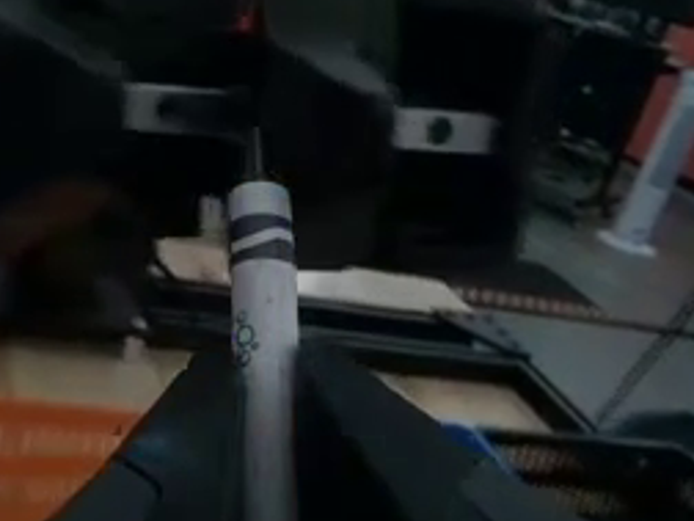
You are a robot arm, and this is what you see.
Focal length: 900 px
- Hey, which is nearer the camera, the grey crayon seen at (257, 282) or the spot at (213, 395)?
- the spot at (213, 395)
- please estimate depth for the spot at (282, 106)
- 5.5 inches
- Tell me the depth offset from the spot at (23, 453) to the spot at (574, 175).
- 184.0 inches
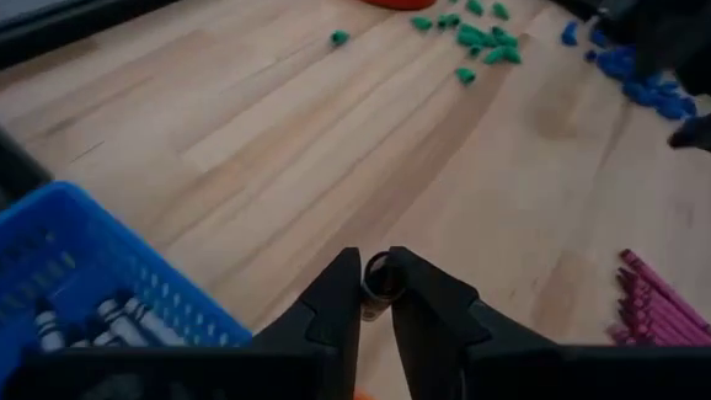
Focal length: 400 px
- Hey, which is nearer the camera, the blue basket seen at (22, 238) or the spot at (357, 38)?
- the blue basket seen at (22, 238)
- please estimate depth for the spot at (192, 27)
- 13.2 inches
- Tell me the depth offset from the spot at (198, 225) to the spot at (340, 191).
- 1.7 inches
